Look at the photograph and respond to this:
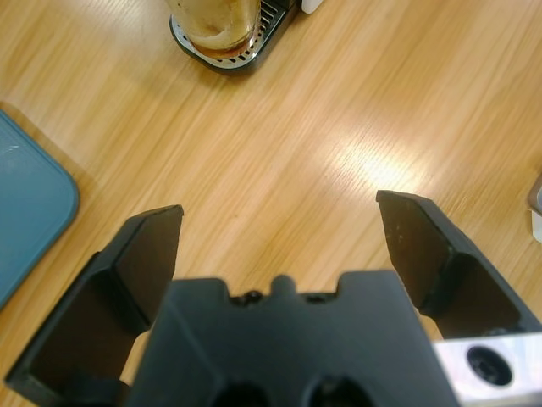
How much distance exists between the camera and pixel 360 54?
23.8cm

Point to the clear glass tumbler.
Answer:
(213, 21)

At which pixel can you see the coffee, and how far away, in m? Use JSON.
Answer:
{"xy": [215, 41], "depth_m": 0.185}

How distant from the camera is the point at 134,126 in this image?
0.23 m

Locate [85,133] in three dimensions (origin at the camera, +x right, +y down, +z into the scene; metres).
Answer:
(-0.178, -0.081, 0.233)

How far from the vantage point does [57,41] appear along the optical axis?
0.759 feet

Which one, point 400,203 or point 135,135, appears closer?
point 400,203

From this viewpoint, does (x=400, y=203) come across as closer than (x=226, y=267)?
Yes

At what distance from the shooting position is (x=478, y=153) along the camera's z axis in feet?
0.79

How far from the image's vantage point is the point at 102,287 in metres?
0.07

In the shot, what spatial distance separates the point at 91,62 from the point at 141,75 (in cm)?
4.9

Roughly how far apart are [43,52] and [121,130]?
0.362ft

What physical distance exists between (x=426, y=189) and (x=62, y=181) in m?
0.34

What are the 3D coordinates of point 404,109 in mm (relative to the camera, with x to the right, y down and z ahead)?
(122, -105, 239)

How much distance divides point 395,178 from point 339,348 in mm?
230

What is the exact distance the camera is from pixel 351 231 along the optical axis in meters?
0.24

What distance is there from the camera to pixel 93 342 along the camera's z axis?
6.8 centimetres

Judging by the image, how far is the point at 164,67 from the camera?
0.768ft
